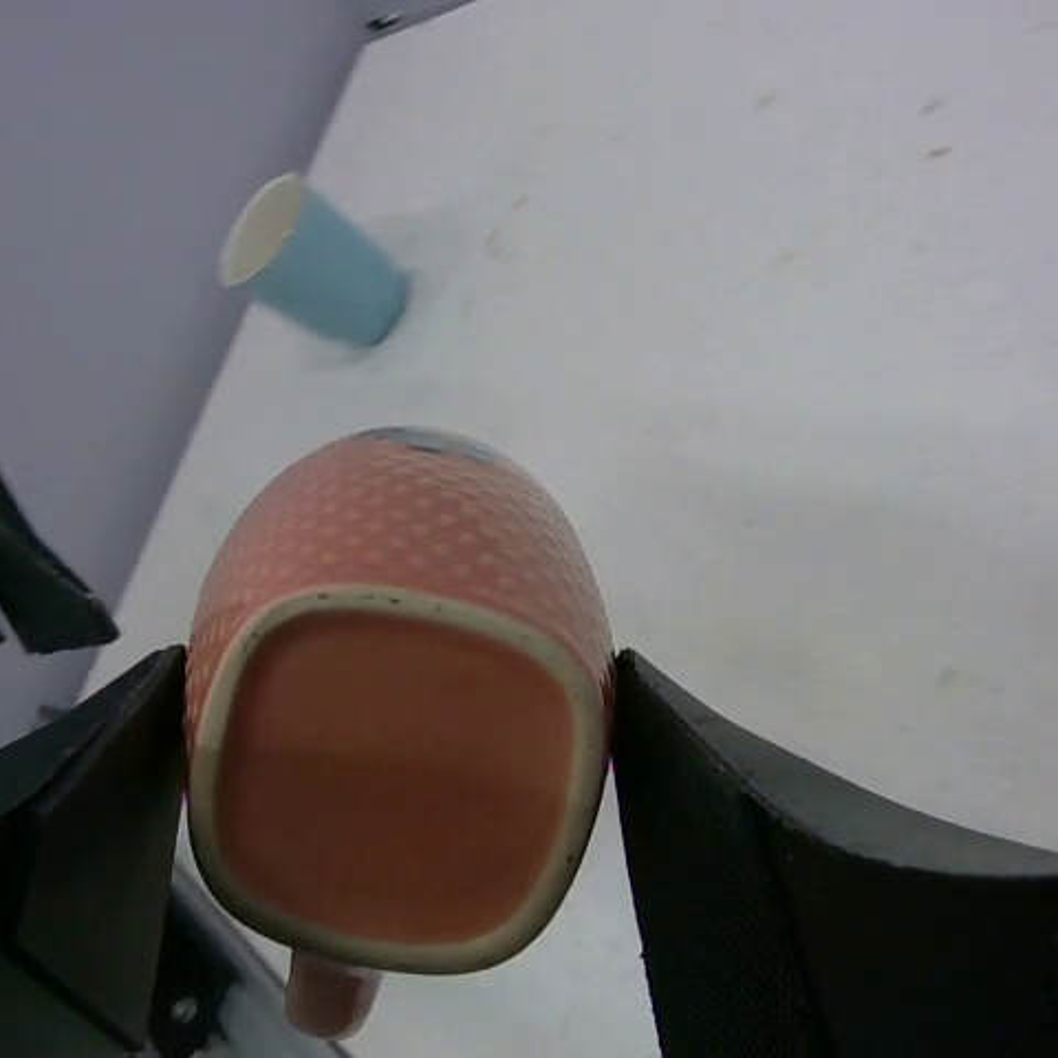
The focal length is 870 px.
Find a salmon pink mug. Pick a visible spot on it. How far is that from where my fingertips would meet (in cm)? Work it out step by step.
Where the fingertips would meet: at (397, 647), depth ~ 14.9 cm
Salmon pink mug: at (400, 660), depth ~ 10.9 cm
Forward = object depth - fingertip depth = 10.9 - 14.9 = -4.0 cm
Right of the fingertips ~ 0.1 cm
Down from the fingertips ~ -0.3 cm
Straight-line distance = sqrt(forward**2 + right**2 + down**2) = sqrt((-4.0)**2 + 0.1**2 + (-0.3)**2) = 4.0 cm
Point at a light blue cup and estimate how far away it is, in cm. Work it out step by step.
Pixel: (303, 258)
Opposite edges: (240, 218), (404, 305)
Apparent size = sqrt((404 - 240)**2 + (305 - 218)**2) = 186 px
True size ~ 12.6 cm
Distance from the camera = focal length * true size / apparent size = 870 * 12.6 / 186 = 58.9 cm
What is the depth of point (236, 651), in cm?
10.8
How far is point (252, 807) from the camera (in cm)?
11.0
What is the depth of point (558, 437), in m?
0.474
